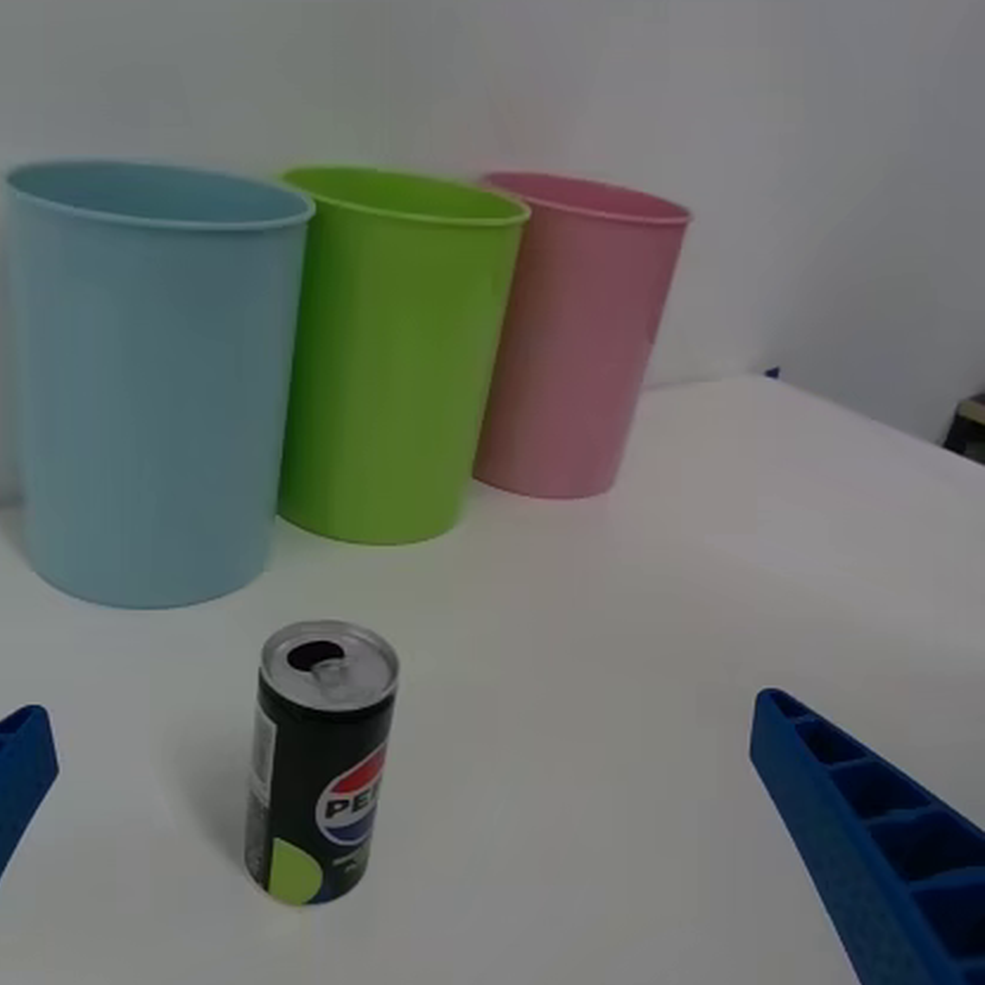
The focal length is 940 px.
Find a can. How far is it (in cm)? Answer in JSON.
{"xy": [321, 725], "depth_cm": 32.9}
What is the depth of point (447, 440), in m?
0.61
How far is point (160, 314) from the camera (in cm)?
45.6
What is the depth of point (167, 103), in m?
0.57
